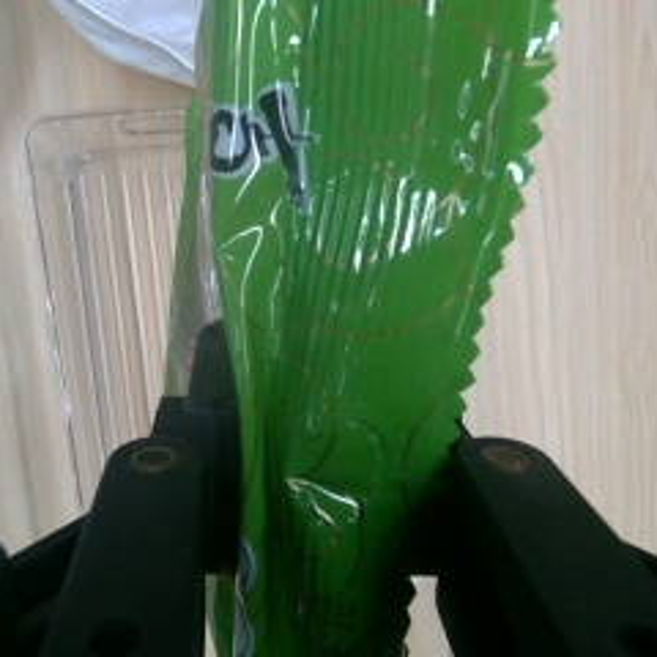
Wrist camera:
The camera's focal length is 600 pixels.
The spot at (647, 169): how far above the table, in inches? approximately 0.0 inches
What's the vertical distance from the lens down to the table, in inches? approximately 12.1 inches
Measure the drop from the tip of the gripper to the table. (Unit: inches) approximately 7.8 inches
